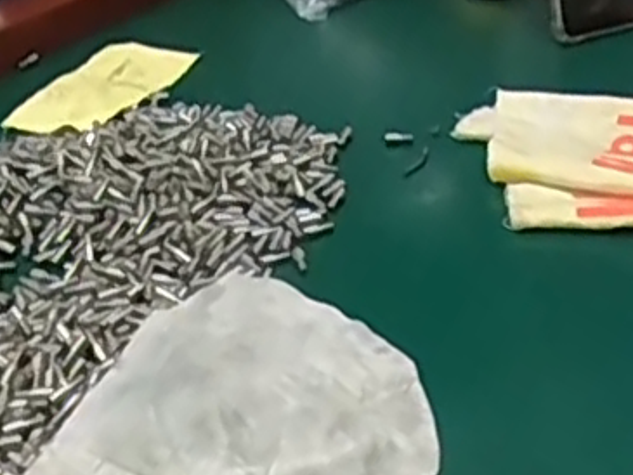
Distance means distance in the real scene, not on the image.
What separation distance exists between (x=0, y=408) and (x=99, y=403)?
4.0cm

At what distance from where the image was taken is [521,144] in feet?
1.553

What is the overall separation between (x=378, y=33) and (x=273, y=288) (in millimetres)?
322

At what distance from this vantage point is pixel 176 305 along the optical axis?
399mm

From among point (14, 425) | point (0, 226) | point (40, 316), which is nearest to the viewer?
point (14, 425)

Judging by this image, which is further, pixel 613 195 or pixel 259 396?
pixel 613 195

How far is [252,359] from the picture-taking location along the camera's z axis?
14.89 inches

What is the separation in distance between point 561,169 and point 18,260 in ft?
0.796

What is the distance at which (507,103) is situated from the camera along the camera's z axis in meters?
0.515

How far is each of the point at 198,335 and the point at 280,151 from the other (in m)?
0.134

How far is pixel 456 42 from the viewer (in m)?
0.666

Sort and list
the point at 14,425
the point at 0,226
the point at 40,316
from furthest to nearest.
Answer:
the point at 0,226 > the point at 40,316 > the point at 14,425

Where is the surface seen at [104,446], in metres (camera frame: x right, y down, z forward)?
(-0.068, 0.067, 0.338)

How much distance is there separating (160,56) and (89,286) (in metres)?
0.223

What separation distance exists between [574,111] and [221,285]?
20.5 centimetres

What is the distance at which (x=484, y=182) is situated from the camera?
1.548ft

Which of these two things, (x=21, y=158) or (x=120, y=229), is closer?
(x=120, y=229)

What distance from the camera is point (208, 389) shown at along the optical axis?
0.362 metres

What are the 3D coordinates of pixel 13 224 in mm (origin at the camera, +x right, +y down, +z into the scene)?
(-135, -6, 470)

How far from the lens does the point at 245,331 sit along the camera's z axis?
39.4 centimetres

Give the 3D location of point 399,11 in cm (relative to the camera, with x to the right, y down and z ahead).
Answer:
(5.6, -15.2, 67.7)

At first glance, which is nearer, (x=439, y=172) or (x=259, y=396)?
(x=259, y=396)

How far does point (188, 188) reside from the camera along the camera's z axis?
471 millimetres
